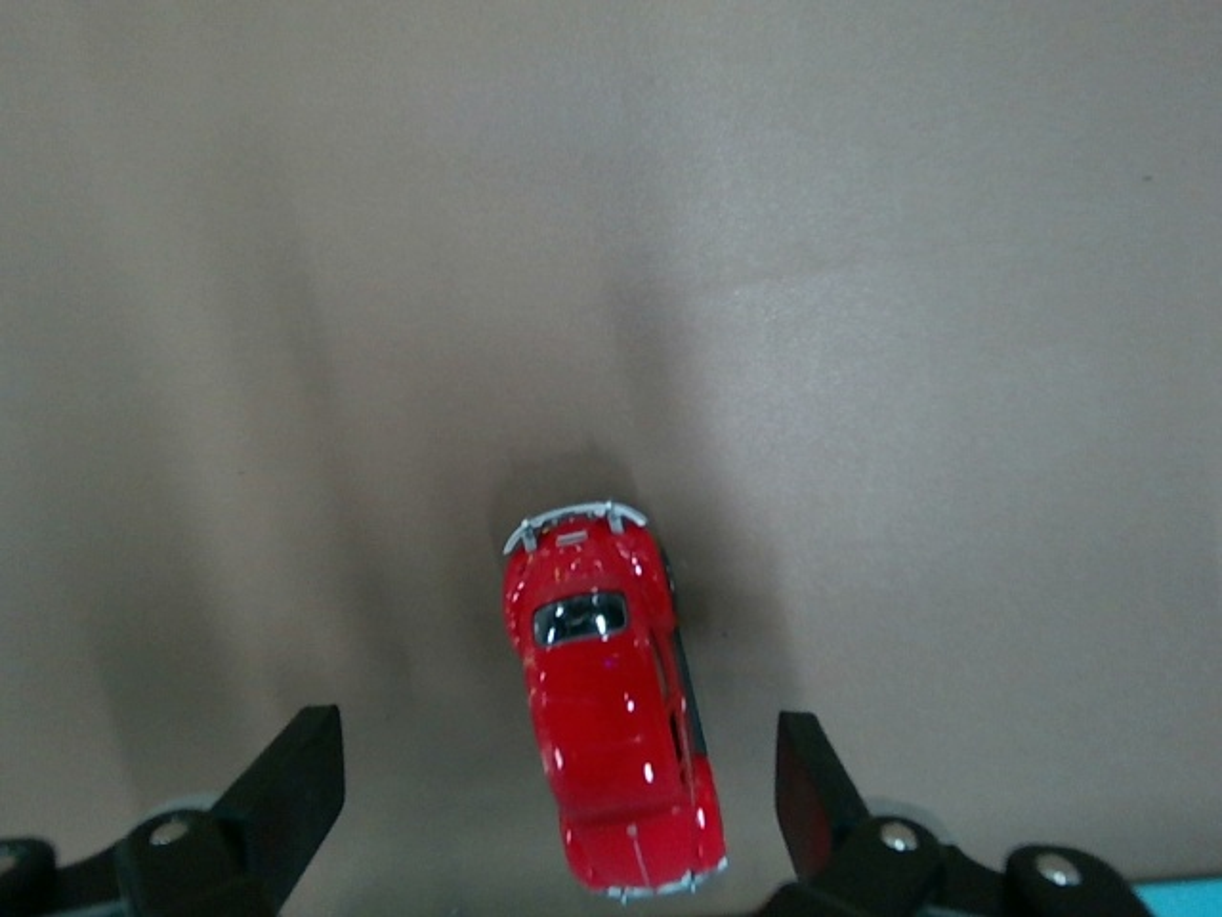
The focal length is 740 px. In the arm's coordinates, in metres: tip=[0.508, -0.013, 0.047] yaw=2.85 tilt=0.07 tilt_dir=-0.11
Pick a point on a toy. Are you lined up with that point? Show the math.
Toy: at (592, 629)
Where the gripper would land: (570, 716)
Error right in the picture ≈ 0.006 m
Error up in the picture ≈ 0.019 m
Picture right, in the arm's axes = (cos(yaw), sin(yaw)) = (cos(2.85), sin(2.85)) = (-0.958, 0.287)
Picture up, in the arm's axes = (-sin(yaw), cos(yaw)) = (-0.287, -0.958)
Move = error right × picture right + error up × picture up = 0.006 × (-0.958, 0.287) + 0.019 × (-0.287, -0.958) = (-0.011, -0.016) m
Target = tip + move = (0.508, -0.013) + (-0.011, -0.016) = (0.497, -0.029) m
Length of the move = √((-0.011)² + (-0.016)²) = 0.019 m
Lined up (within 0.02 m)? 0.019 < 0.02, so yes
